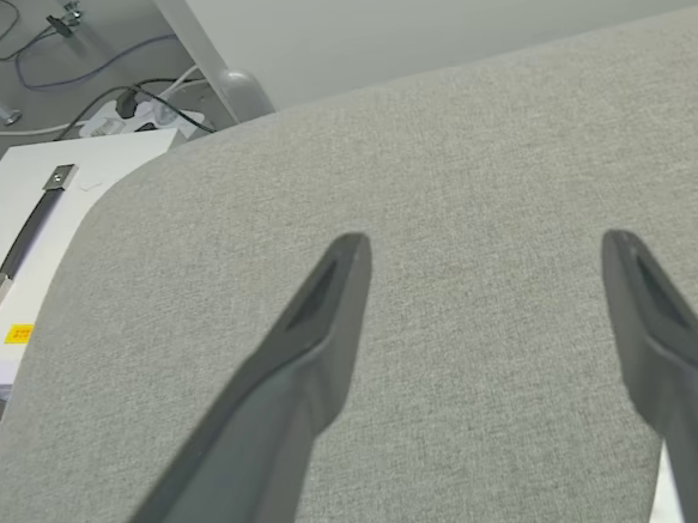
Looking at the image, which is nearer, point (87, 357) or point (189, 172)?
point (87, 357)

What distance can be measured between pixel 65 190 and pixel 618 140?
66.1cm

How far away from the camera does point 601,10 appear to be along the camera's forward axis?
21.36 inches

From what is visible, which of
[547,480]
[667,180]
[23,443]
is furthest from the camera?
[23,443]

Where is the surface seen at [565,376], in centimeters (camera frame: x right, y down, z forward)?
(8.7, 4.7, 22.8)

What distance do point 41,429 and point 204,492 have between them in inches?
11.70

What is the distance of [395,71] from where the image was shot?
0.628 m

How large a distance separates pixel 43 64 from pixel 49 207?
0.755 metres

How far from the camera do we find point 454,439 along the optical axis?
0.765 feet

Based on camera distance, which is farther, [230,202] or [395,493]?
[230,202]

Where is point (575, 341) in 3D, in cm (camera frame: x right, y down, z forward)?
(9.3, 3.4, 23.4)

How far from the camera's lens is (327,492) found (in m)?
0.243

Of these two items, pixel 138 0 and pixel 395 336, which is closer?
pixel 395 336

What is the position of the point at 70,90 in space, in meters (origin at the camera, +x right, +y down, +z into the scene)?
(-0.543, -0.342, 1.242)

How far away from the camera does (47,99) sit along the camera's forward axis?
49.03 inches

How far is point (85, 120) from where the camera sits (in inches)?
45.11

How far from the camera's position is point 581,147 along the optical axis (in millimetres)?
288

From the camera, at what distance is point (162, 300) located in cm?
33.8

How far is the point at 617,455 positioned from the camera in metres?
0.207

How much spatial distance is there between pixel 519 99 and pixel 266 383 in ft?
0.968

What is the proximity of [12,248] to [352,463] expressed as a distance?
1.976ft

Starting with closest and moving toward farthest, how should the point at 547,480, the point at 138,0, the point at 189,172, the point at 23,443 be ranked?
the point at 547,480, the point at 23,443, the point at 189,172, the point at 138,0

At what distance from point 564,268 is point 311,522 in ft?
0.481
